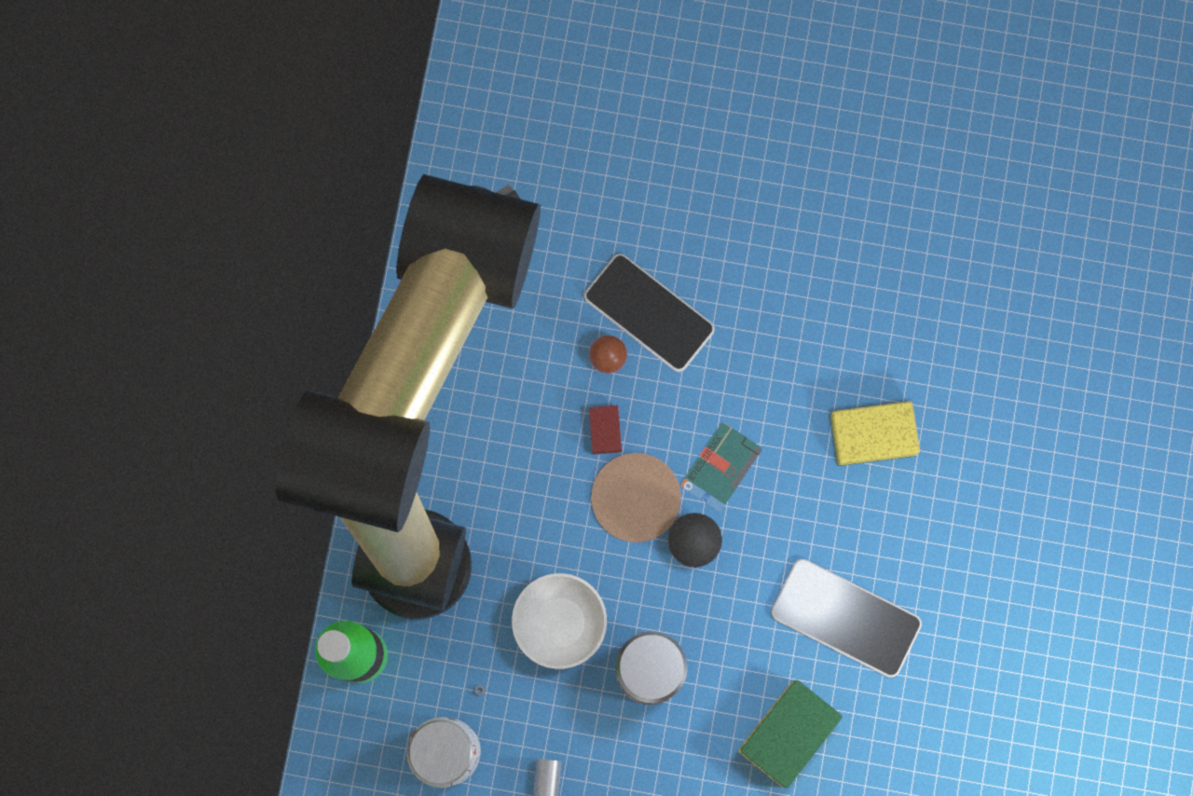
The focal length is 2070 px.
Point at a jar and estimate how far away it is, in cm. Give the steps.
Position in the image: (444, 752)
Edge pixels: (407, 752), (480, 752)
Apparent size = 480 - 407 = 73 px
Actual size: about 7.6 cm
Distance = focal length * actual size / apparent size = 2070 * 7.6 / 73 = 215.5 cm
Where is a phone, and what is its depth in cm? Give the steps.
Position in the image: (649, 312)
Edge pixels: (600, 274), (698, 351)
Apparent size = sqrt((698 - 600)^2 + (351 - 274)^2) = 125 px
Actual size: about 14.0 cm
Distance = focal length * actual size / apparent size = 2070 * 14.0 / 125 = 231.8 cm
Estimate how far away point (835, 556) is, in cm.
227.2
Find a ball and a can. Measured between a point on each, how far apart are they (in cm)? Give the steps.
Ball: pixel (694, 540), depth: about 221.6 cm
Can: pixel (651, 667), depth: about 214.3 cm
Offset in the image plane: about 13.6 cm
Depth offset = 221.6 - 214.3 = 7.3 cm
Straight-line distance = sqrt(offset in the image plane^2 + depth offset^2) = sqrt(13.6^2 + 7.3^2) = 15.4 cm
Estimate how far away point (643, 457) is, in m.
2.29
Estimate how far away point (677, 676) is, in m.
2.14
